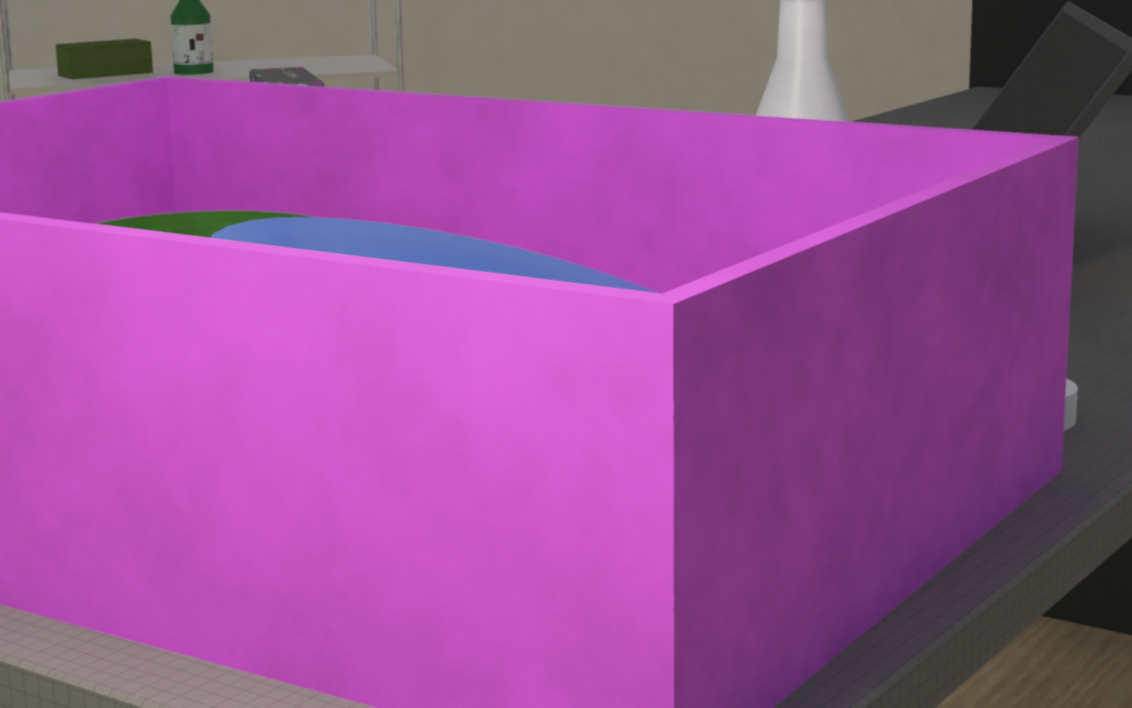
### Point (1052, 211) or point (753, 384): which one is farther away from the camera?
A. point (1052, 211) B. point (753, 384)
A

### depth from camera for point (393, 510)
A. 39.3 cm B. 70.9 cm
B

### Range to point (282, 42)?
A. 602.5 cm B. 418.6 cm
B

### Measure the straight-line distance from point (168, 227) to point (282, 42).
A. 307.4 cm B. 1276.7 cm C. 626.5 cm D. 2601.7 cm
A

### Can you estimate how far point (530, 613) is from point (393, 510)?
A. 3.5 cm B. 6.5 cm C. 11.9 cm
B

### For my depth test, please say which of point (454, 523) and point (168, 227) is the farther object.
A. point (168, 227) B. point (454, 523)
A

